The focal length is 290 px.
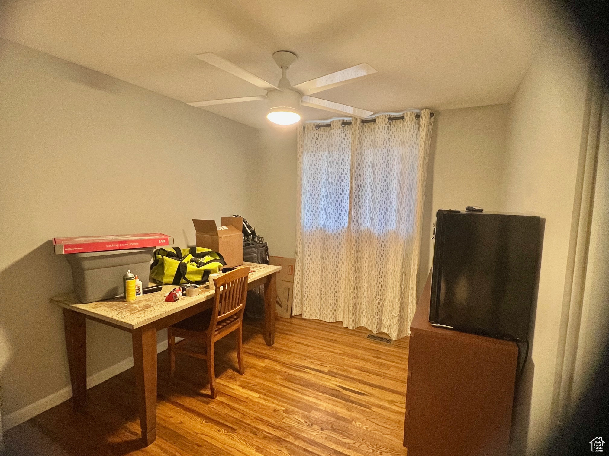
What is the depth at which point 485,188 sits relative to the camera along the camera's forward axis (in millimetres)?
2699

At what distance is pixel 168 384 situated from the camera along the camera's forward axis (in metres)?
2.19

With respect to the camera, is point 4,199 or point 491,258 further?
point 4,199

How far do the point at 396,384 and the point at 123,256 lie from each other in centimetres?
218

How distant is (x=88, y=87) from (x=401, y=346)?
3393mm

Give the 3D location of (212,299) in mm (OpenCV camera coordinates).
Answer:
(-693, 539, 2176)

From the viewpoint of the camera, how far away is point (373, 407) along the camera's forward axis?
200cm

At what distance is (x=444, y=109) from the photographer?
2.79 m

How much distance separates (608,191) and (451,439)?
1.27m

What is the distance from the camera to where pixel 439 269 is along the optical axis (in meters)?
1.48

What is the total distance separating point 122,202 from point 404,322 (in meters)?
2.84

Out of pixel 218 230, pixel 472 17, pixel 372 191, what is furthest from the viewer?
pixel 372 191

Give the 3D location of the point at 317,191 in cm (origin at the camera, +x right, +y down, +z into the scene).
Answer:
(15, -42, 333)

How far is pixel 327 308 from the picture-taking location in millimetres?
3389

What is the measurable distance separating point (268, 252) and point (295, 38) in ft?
7.89

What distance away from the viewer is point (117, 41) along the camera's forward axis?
1.66 metres

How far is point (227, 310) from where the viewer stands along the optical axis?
2.12 m

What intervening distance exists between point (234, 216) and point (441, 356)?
241 cm

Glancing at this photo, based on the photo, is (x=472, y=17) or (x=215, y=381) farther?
(x=215, y=381)

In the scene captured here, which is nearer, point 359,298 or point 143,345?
point 143,345

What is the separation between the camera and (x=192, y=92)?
245cm

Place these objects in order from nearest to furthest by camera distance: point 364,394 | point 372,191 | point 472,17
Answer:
1. point 472,17
2. point 364,394
3. point 372,191

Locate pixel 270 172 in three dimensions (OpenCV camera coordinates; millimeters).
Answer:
(-443, -717, 3744)
